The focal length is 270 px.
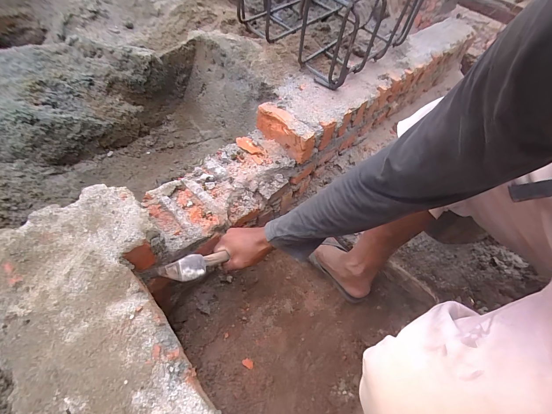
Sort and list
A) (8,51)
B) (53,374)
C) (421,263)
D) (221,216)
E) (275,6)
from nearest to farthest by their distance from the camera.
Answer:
(53,374) < (221,216) < (421,263) < (8,51) < (275,6)

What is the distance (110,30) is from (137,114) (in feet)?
0.817

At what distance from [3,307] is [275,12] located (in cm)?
99.2

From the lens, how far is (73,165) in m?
0.748

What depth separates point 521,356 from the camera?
0.238 metres

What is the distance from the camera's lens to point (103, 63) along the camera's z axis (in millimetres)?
747

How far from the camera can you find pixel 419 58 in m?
0.871

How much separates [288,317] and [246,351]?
0.395 ft

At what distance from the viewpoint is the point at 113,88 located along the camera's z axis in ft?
2.559

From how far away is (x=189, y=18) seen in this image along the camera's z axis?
31.52 inches

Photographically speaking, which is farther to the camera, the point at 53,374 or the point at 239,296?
the point at 239,296

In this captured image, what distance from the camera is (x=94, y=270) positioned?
0.366 metres

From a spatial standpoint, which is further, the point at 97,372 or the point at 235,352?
the point at 235,352

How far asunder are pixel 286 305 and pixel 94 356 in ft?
1.421

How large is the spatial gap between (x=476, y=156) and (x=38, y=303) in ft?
1.694

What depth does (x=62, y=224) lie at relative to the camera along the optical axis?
1.324 ft

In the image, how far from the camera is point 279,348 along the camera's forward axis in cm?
61.0

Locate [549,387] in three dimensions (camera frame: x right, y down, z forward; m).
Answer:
(0.214, 0.142, 0.212)

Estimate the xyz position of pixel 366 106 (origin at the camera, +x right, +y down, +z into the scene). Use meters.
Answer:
(0.241, -0.268, 0.720)

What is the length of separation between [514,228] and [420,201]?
0.653ft

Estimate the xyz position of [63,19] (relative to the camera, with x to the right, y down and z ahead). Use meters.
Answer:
(-0.587, -0.520, 0.749)

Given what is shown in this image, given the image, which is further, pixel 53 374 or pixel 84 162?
pixel 84 162

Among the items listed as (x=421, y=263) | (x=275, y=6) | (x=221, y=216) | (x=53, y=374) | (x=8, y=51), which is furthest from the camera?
(x=275, y=6)
